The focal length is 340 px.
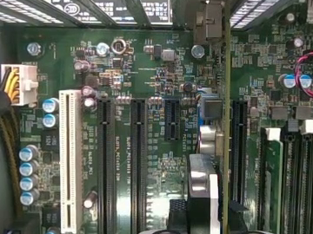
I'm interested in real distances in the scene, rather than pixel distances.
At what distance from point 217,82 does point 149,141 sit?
0.056 meters

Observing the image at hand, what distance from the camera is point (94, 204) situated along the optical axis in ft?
0.722

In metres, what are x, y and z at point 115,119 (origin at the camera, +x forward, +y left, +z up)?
(0.216, 0.025, -0.001)

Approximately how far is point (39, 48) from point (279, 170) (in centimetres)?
15.9

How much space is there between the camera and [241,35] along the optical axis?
206 millimetres

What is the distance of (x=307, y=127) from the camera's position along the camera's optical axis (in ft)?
0.628

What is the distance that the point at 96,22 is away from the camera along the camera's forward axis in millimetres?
197

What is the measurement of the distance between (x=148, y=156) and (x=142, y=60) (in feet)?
0.198

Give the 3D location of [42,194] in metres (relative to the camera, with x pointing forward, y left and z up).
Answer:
(0.223, 0.070, -0.049)

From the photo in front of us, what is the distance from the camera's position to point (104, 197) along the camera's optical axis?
0.220 m

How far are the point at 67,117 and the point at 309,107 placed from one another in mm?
148

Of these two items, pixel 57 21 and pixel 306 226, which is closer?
pixel 57 21

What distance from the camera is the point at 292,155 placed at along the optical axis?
0.209 metres

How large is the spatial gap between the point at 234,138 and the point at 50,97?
0.116 metres

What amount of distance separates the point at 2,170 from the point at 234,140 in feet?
0.467

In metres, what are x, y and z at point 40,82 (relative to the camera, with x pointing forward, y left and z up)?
(0.217, 0.071, 0.021)

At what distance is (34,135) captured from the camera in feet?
0.721

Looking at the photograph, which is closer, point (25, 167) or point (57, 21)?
point (57, 21)

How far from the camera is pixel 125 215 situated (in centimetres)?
22.2

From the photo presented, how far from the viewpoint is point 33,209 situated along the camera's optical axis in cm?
22.3
